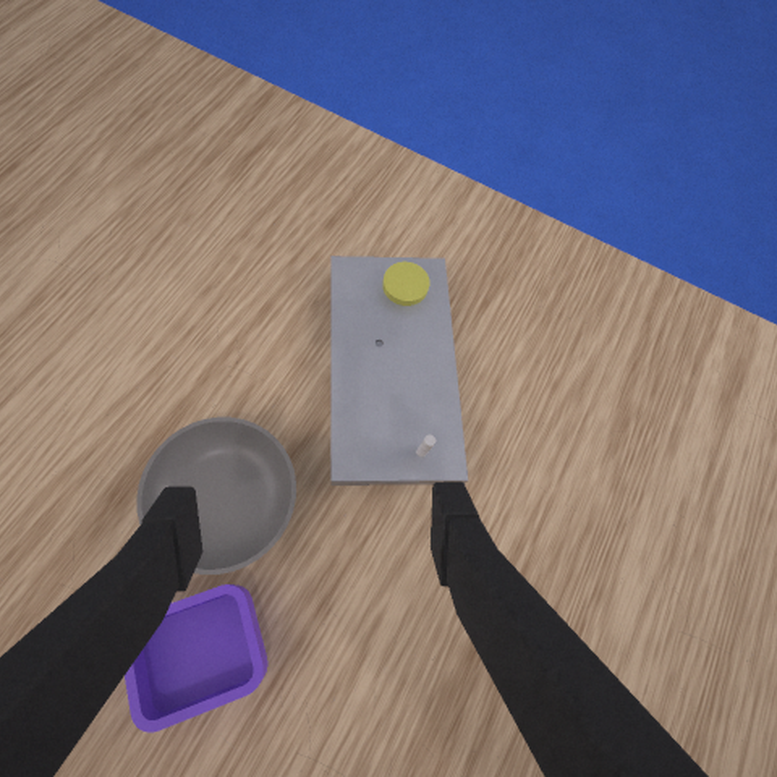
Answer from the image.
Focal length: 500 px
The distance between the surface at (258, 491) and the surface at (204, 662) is 10.3 cm.
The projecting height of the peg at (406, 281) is 0.7 cm.
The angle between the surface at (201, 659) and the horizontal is 0°.
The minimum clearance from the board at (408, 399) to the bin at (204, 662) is 8.3 cm.
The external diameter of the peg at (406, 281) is 3.5 cm.
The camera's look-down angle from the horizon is 67°.
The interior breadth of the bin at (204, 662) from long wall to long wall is 4.8 cm.
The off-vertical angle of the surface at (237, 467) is 88°.
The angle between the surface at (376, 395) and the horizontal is 0°.
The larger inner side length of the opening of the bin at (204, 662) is 6.1 cm.
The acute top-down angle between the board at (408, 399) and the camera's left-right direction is 87°.
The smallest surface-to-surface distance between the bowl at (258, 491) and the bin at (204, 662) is 0.6 cm.
